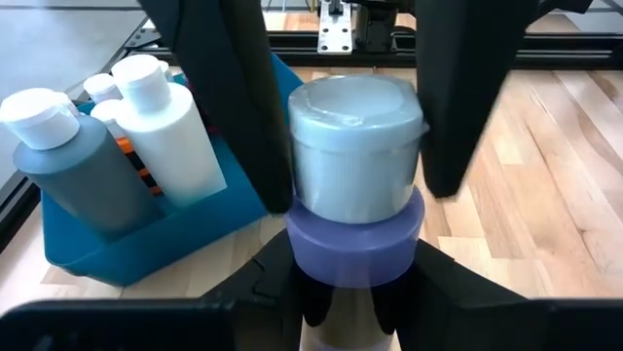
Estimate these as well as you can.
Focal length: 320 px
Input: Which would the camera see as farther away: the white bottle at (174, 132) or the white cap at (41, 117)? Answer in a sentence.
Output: Between the white bottle at (174, 132) and the white cap at (41, 117), the one lying at greater depth is the white bottle.
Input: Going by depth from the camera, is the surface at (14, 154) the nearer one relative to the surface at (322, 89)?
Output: no
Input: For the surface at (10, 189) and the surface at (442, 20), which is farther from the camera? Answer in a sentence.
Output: Of the pair the surface at (10, 189) and the surface at (442, 20), the one farther out is the surface at (10, 189).
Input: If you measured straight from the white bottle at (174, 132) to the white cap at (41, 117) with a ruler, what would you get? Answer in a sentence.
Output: In the real scene, the white bottle at (174, 132) and the white cap at (41, 117) are separated by 6.5 centimeters, point to point.
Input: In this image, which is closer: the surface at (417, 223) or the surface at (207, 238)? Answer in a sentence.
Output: The nearer to the camera, of the surface at (417, 223) and the surface at (207, 238), is the surface at (417, 223).
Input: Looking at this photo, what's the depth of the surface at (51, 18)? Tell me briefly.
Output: The depth at the surface at (51, 18) is 242.1 centimeters.
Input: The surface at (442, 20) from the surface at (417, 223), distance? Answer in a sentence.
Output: The 3D distance between the surface at (442, 20) and the surface at (417, 223) comes to 3.8 centimeters.
